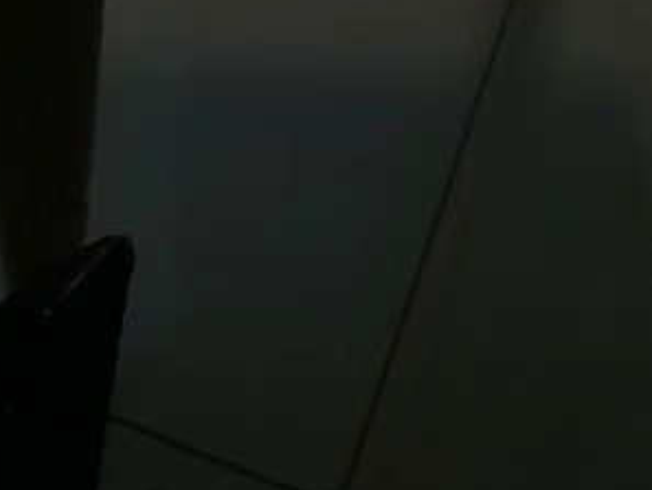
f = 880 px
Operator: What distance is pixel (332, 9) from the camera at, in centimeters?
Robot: Looks like 83.4cm.
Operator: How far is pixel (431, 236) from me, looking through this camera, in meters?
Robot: Close to 0.777m.
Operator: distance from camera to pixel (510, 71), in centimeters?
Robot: Roughly 82.7cm.
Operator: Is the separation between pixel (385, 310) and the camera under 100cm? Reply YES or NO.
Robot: YES
